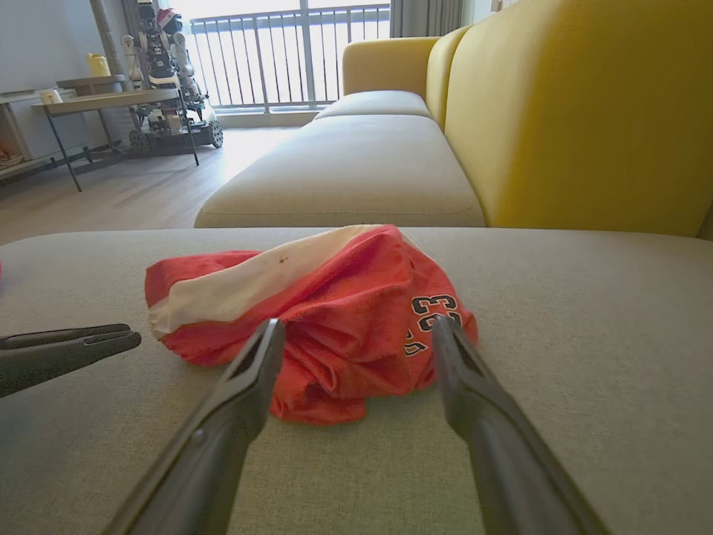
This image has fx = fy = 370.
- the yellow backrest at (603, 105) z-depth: 53 cm.
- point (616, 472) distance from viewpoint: 19 cm.
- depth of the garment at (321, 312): 20 cm.
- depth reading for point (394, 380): 20 cm.
